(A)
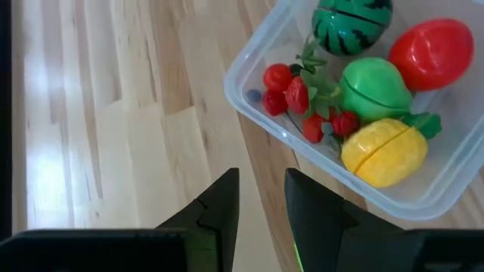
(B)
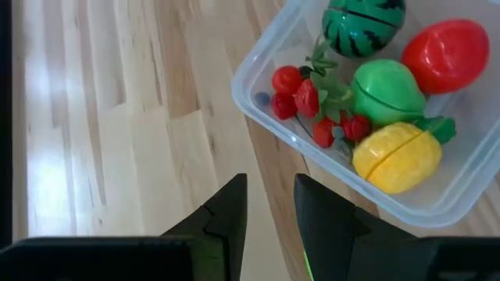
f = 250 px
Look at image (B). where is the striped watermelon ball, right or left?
right
